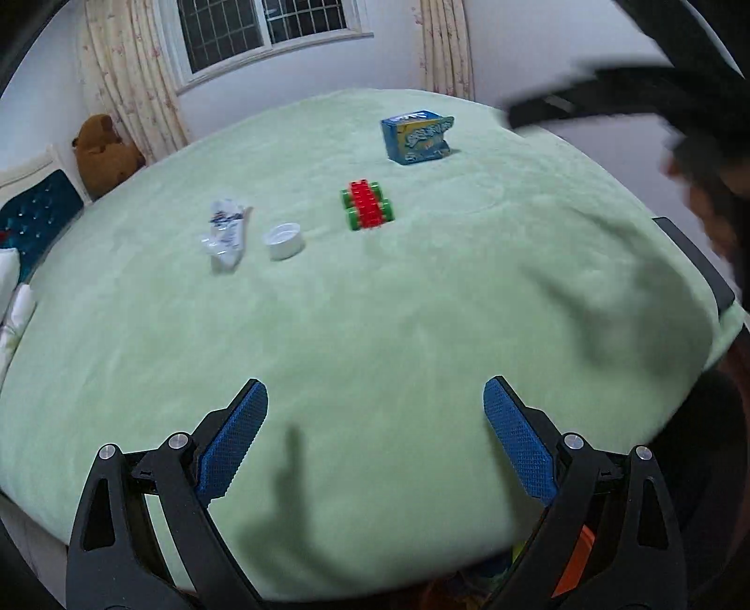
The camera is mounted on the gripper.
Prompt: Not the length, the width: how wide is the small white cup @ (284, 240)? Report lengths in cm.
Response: Around 3.1 cm across.

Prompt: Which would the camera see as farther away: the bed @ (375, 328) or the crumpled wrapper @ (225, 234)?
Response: The crumpled wrapper is the more distant one.

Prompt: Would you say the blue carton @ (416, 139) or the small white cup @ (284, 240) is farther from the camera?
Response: That would be the blue carton.

